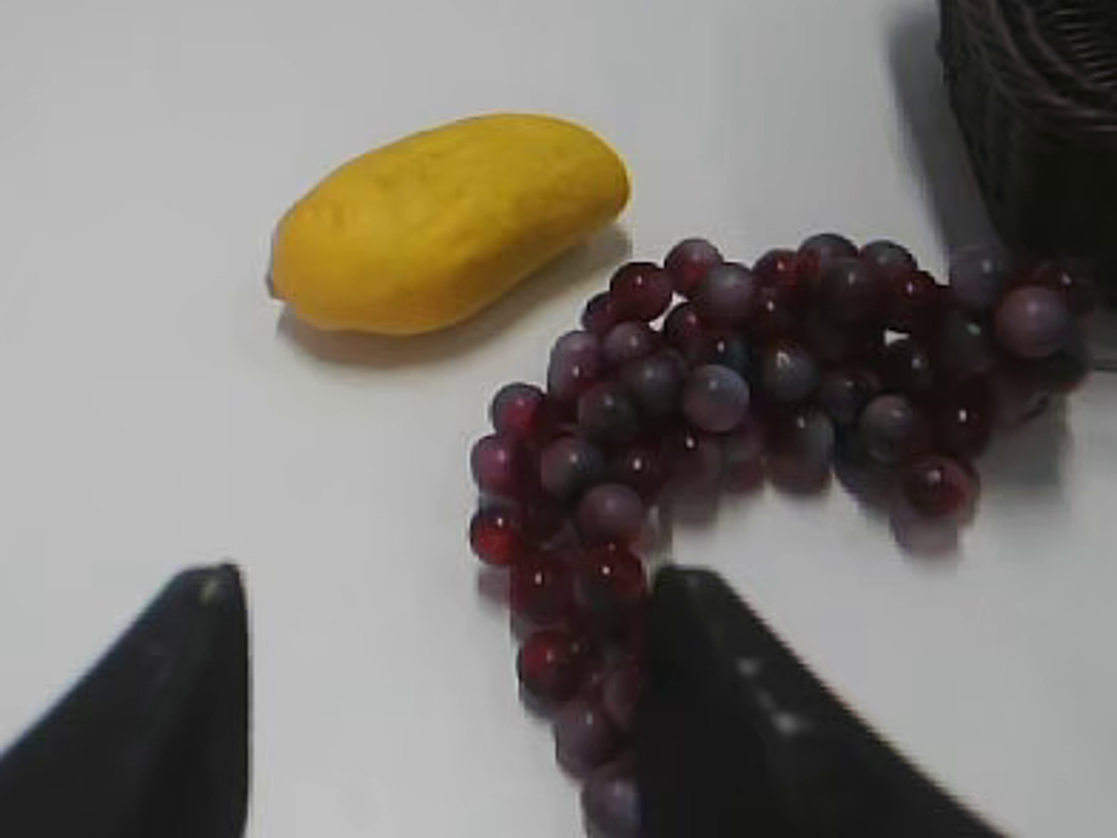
the blunt pale-yellow fruit at (448, 223) len	12 centimetres
the blunt pale-yellow fruit at (448, 223) measured width	6 centimetres
